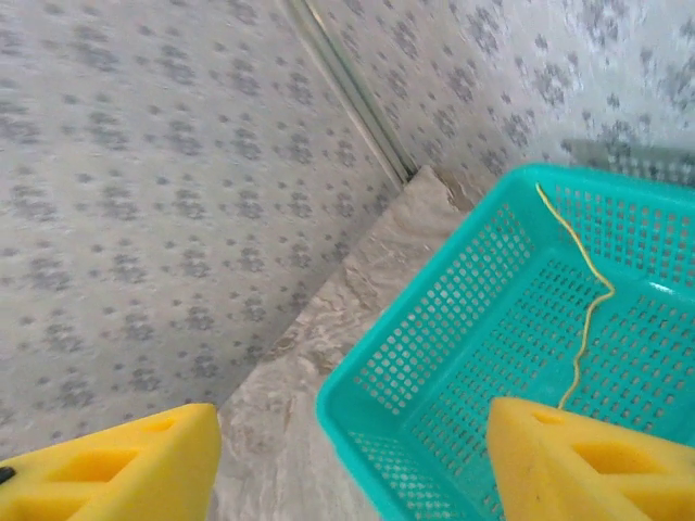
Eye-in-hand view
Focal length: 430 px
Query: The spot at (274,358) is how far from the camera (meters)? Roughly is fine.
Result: Around 0.64 m.
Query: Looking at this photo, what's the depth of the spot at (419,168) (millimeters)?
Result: The spot at (419,168) sits about 750 mm away.
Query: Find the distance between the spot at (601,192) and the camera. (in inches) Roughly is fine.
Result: That's 16 in.
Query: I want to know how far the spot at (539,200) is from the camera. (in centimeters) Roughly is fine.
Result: It's 46 cm away.
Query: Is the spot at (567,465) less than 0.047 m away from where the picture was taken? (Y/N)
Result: N
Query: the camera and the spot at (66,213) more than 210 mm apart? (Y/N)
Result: Y
